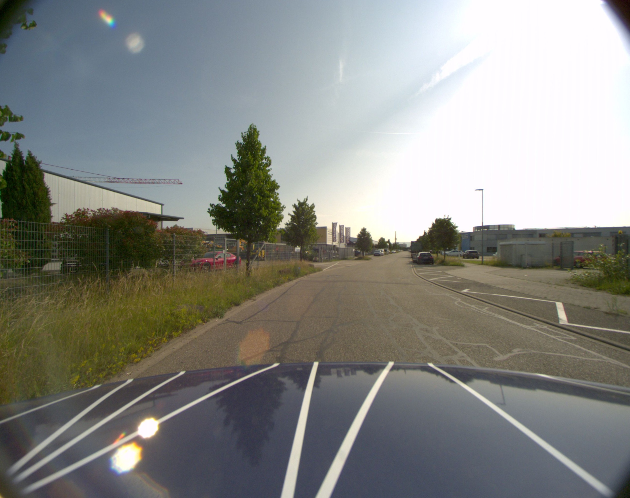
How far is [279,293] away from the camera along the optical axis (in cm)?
889

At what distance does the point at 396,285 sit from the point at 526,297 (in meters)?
4.66

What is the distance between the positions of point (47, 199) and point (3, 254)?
33.7 ft

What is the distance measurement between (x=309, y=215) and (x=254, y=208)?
27.2ft

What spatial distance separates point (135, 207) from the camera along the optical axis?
27637mm

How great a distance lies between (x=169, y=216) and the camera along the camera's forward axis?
27.3m

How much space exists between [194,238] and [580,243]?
36.0 m

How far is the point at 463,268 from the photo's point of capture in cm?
1986

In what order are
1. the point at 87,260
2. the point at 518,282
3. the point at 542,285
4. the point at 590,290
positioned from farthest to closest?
the point at 518,282
the point at 542,285
the point at 590,290
the point at 87,260

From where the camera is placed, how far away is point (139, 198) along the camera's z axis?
28063 millimetres

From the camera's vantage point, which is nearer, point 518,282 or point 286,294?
point 286,294

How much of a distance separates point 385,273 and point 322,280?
6.34 m

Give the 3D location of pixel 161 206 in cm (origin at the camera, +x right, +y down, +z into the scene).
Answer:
(-2098, -577, 3060)

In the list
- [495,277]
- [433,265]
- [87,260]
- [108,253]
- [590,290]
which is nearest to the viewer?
[108,253]

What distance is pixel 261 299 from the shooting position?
25.1ft

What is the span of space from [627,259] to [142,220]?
61.6 feet

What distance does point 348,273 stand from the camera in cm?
1639

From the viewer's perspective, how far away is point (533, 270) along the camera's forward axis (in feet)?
57.2

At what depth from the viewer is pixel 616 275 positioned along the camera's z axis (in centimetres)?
900

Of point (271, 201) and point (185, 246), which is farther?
point (185, 246)

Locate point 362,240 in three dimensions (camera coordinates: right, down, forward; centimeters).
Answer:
(860, -149, 4009)

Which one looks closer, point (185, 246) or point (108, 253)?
point (108, 253)

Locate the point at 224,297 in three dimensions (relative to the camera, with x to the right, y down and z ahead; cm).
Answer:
(-273, 147, 672)
